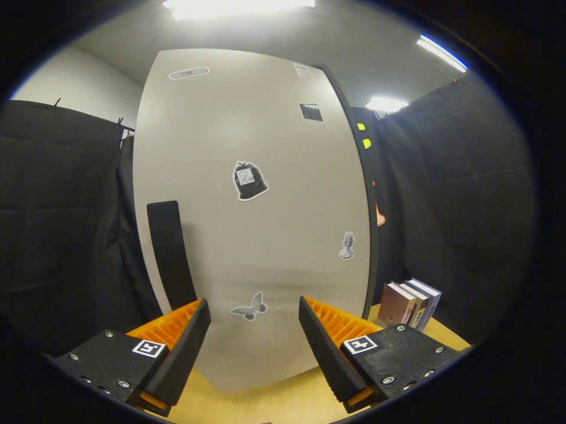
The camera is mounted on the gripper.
[INFO] depth at the spot at pixel (95, 231): 61 centimeters
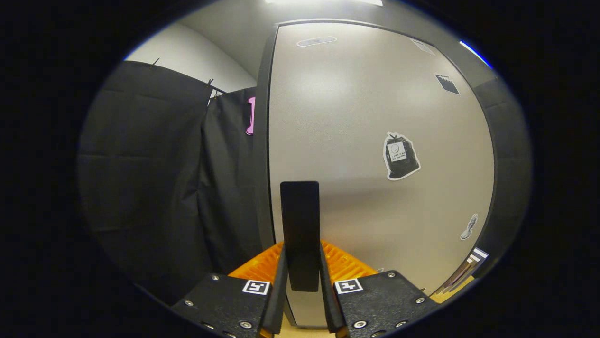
[INFO] depth at the spot at pixel (297, 225): 12 centimeters
